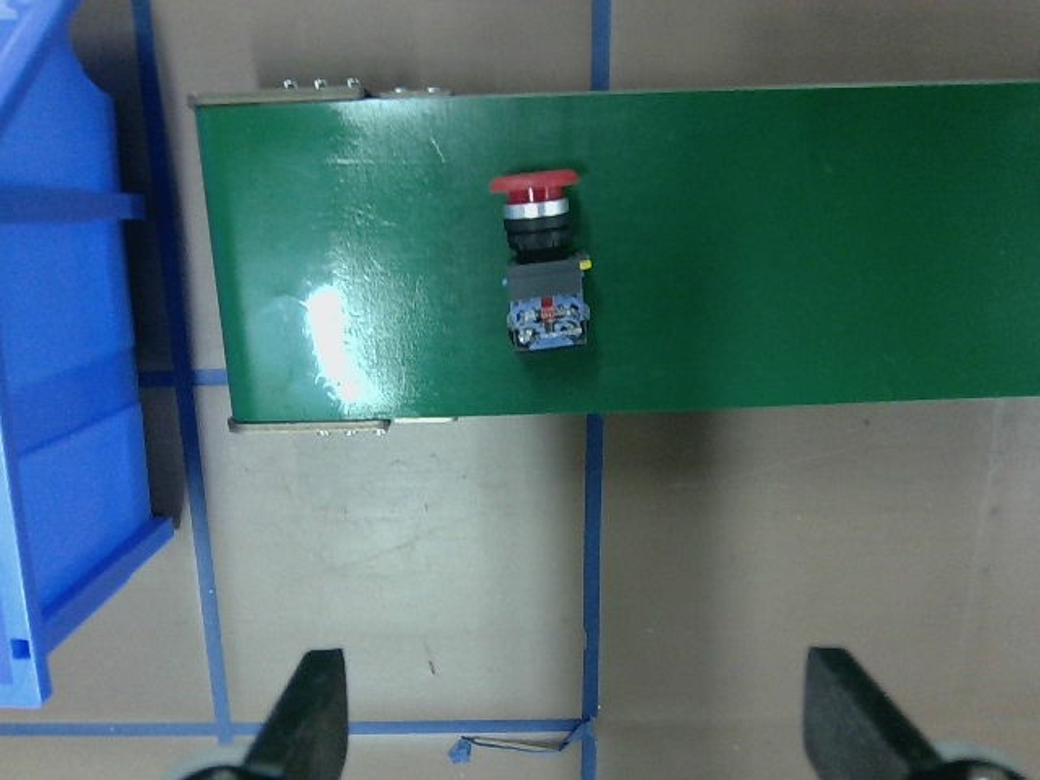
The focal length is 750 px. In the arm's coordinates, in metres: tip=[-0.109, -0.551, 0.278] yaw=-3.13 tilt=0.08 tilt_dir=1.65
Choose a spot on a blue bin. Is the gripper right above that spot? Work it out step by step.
Blue bin: pixel (82, 528)
Going straight down, the gripper lands at: (545, 395)
Gap right in the picture ~ -0.235 m
Gap up in the picture ~ -0.047 m
Picture right, in the arm's axes = (cos(yaw), sin(yaw)) = (cos(-3.13), sin(-3.13)) = (-1.000, -0.012)
Picture up, in the arm's axes = (-sin(yaw), cos(yaw)) = (0.012, -1.000)
Move = gap right * picture right + gap up * picture up = -0.235 * (-1.000, -0.012) + (-0.047) * (0.012, -1.000) = (0.234, 0.050) m
Target = tip + move = (-0.109, -0.551) + (0.234, 0.050) = (0.125, -0.501) m
Distance to move = sqrt(0.234**2 + 0.050**2) = 0.239 m
Lined up (within 0.02 m)? 0.239 >= 0.02, so no
